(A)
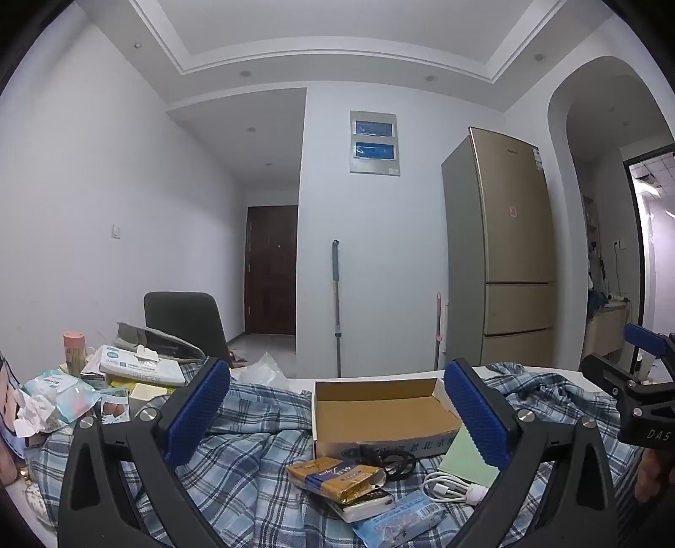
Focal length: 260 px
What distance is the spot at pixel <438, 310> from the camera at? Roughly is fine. 123 cm, roughly.
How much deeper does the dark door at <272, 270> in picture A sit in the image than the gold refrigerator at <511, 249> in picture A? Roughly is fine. Around 308 cm deeper.
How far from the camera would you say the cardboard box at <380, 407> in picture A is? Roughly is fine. It's roughly 41 cm from the lens.
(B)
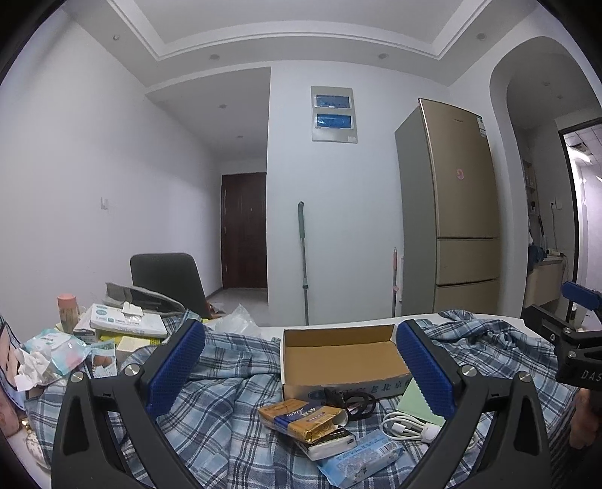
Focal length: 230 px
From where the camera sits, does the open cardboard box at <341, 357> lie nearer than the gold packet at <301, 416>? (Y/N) N.
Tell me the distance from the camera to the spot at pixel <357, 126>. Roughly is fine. It's 146 cm away.
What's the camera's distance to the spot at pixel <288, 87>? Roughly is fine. Around 143 cm.
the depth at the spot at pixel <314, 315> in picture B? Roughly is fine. Close to 152 cm.
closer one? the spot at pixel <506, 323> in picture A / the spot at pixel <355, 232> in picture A The nearer one is the spot at pixel <506, 323> in picture A.
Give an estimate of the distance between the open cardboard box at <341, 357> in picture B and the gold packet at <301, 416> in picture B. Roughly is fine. Around 21 cm, point to point.
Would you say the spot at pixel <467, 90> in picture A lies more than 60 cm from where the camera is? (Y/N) Y.
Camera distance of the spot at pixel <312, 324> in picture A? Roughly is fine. The camera is 151 cm from the spot at pixel <312, 324> in picture A.
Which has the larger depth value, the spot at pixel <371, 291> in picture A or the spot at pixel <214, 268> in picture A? The spot at pixel <214, 268> in picture A is further.
